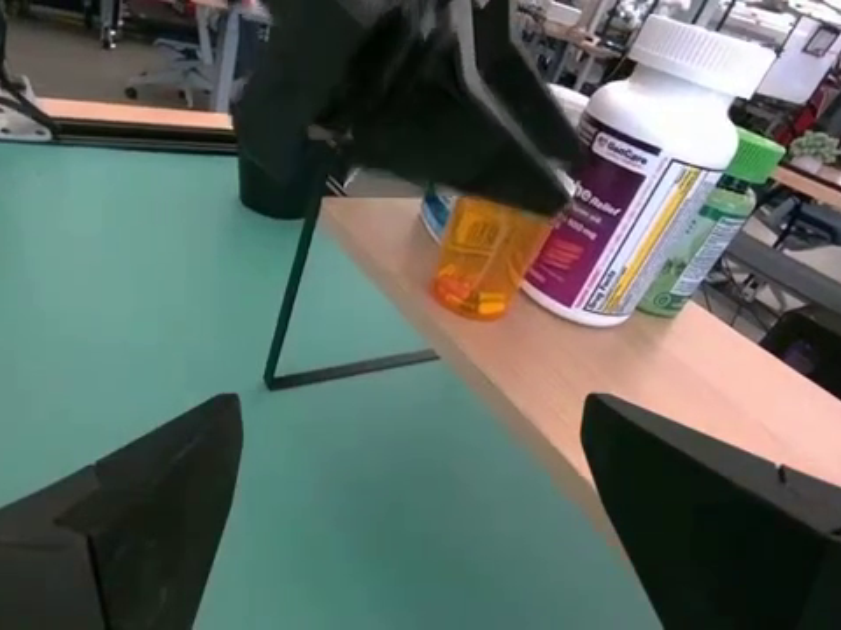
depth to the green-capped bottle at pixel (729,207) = 10.6 inches
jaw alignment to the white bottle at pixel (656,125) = 4.2 inches to the right; 1.9 inches up
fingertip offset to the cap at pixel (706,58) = 4.8 inches to the right; 2.9 inches up; 5.5 inches forward
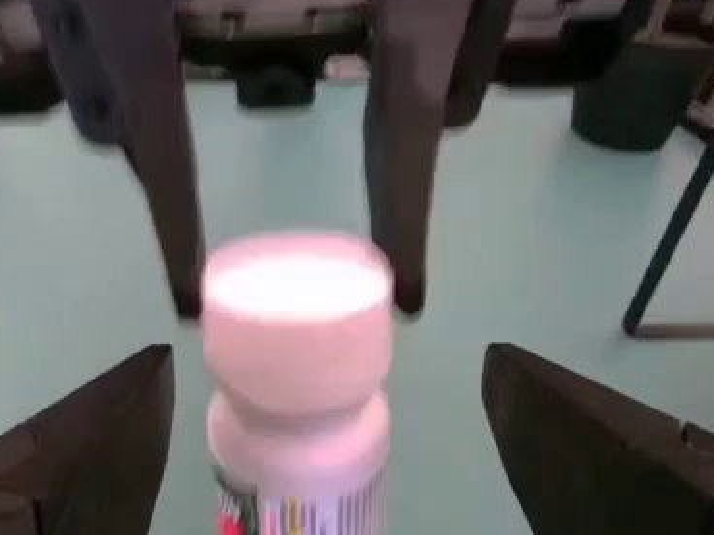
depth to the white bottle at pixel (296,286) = 3.8 inches
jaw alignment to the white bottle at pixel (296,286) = 0.2 inches to the left; 0.7 inches up
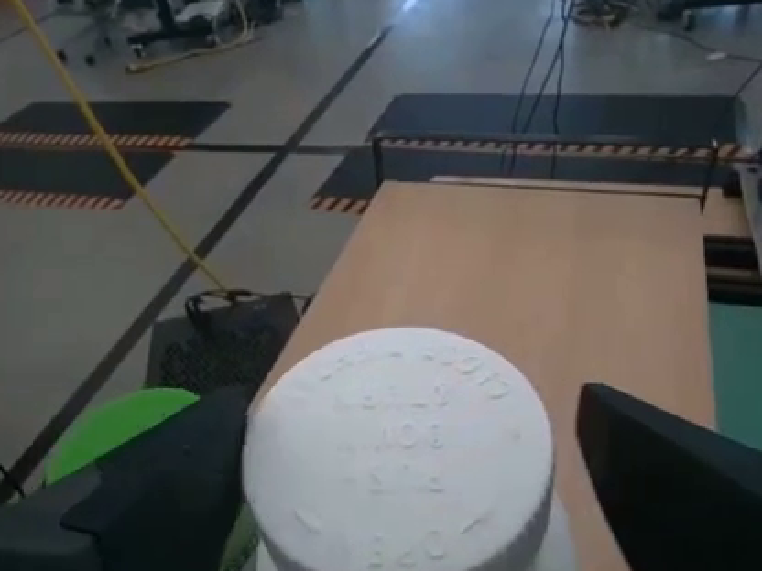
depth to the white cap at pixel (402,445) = 3.5 inches
